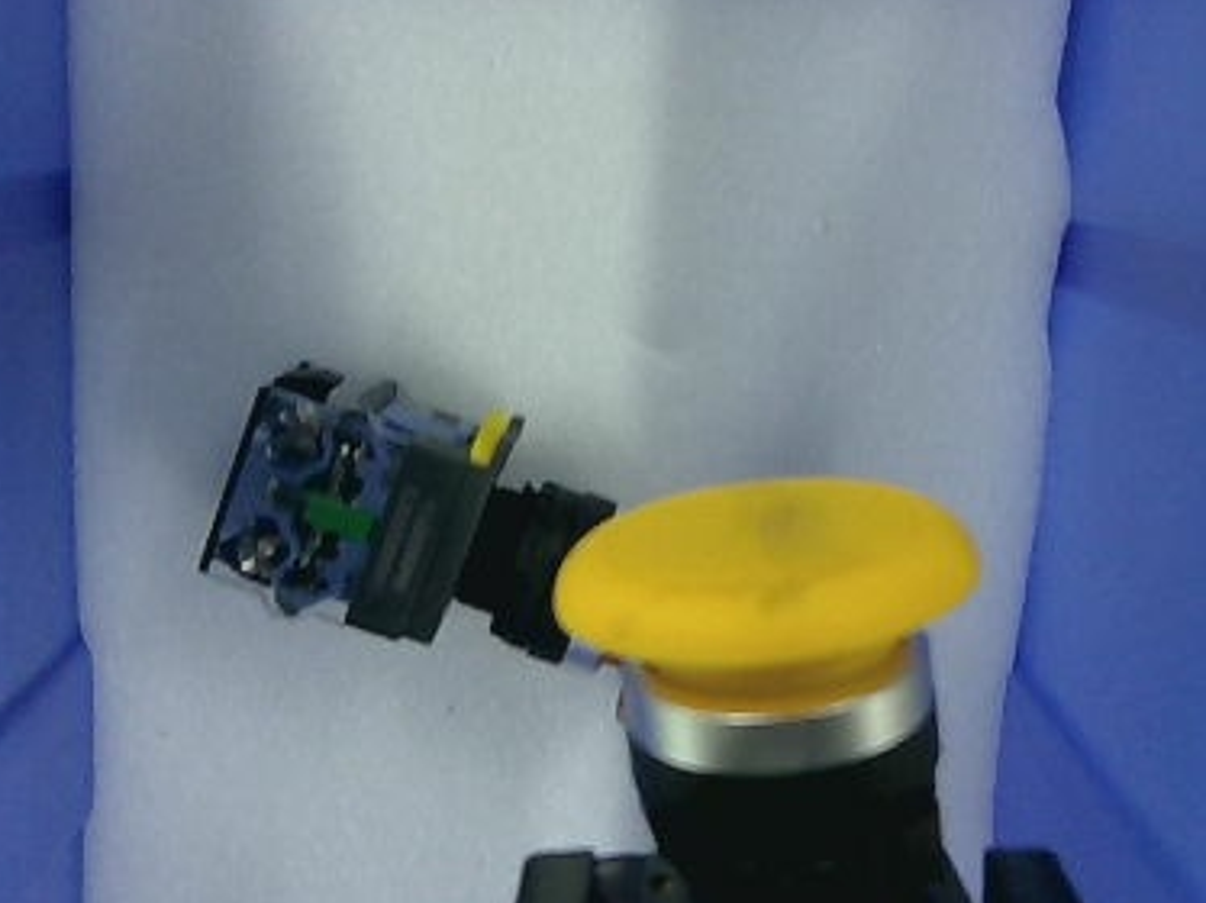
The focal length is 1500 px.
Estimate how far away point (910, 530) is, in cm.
15.7
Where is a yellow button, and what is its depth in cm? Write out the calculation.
Pixel: (775, 598)
Opposite edges: (556, 609), (974, 585)
Span in pixels = sqrt((974 - 556)**2 + (609 - 585)**2) = 419 px
Real span ~ 4.3 cm
Distance from the camera = focal length * real span / span in pixels = 1500 * 4.3 / 419 = 15.4 cm
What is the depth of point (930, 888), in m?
0.147
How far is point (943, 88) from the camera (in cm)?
25.8
